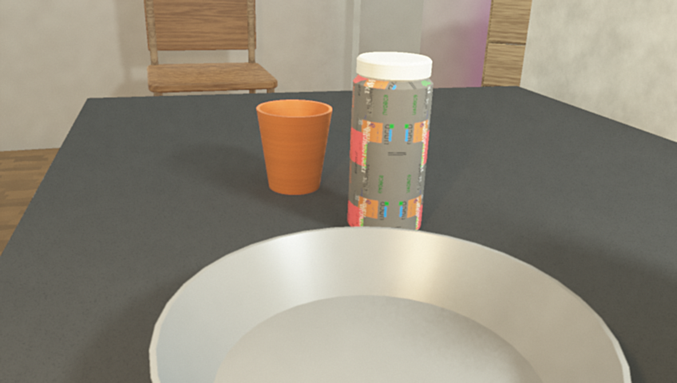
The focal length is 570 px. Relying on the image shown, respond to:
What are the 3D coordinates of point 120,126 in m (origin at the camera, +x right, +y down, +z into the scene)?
(-0.310, -0.092, 0.815)

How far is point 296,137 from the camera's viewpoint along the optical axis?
0.561 m

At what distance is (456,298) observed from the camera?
1.288 ft

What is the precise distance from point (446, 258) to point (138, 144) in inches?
19.07

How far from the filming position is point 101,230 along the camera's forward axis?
500 millimetres

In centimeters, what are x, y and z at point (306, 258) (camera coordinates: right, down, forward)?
(-2.3, 4.7, 40.2)

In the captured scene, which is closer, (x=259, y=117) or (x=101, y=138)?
(x=259, y=117)

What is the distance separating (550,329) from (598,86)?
77.1cm

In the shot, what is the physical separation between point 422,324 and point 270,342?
0.100 meters

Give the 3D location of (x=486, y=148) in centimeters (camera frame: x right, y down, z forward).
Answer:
(19.8, -5.8, 76.9)

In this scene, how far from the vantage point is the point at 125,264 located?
44.7 cm

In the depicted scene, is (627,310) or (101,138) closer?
(627,310)

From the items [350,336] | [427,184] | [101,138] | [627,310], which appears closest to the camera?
[350,336]

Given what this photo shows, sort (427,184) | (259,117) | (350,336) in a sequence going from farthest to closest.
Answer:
1. (427,184)
2. (259,117)
3. (350,336)

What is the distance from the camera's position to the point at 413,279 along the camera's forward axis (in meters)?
0.406

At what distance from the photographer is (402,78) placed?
0.445 meters

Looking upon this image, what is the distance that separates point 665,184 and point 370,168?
1.281 ft

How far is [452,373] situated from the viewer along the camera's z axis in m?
0.331

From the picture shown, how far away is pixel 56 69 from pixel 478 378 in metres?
2.721

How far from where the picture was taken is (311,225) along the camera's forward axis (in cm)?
52.4

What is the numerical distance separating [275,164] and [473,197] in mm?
208

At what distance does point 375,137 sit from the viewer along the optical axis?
1.518 feet
